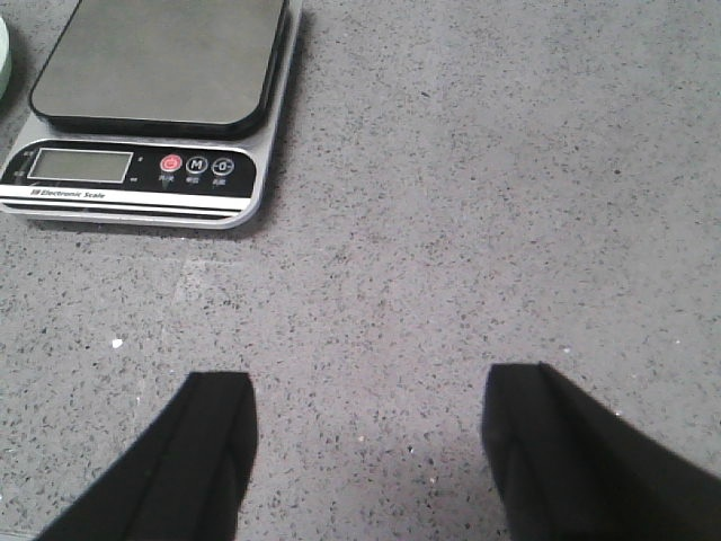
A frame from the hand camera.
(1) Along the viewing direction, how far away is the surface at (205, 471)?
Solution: 7.8 cm
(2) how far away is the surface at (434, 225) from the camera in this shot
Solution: 31.1 cm
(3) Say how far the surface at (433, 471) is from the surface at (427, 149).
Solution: 18.7 cm
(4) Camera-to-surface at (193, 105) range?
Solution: 31.5 cm
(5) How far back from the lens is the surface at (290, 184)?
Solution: 32.8 cm
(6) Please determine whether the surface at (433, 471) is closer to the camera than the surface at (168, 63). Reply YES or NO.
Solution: YES
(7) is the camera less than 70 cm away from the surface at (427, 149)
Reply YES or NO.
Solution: YES
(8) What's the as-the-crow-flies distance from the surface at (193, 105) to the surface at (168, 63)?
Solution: 4.0 cm
